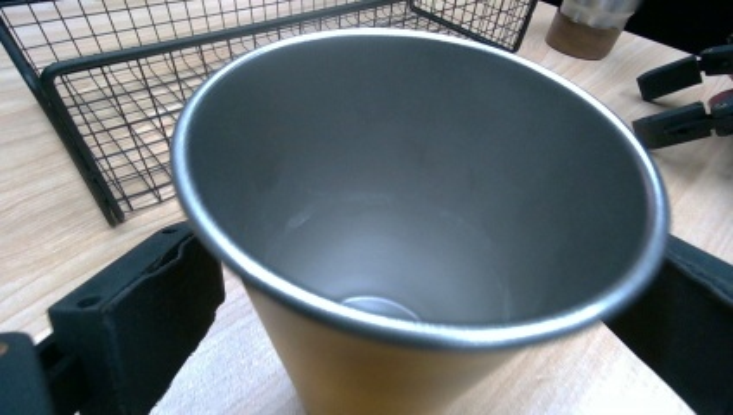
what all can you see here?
a metal cup between black gripper fingers, a black wire basket, part of another container and another black gripper-like thing, all on a light wood surface.
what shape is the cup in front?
it's round with an open top and sides that taper in toward the bottom.
If I'm looking through this camera, how far away is the cup at (415, 199)?
122 mm.
Which object has the greater depth, the point at (241, 362) or the point at (612, 220)?
The point at (241, 362).
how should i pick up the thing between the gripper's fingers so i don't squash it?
gently, by its outer sides
camera to the point at (441, 203) distance pls
119 mm.
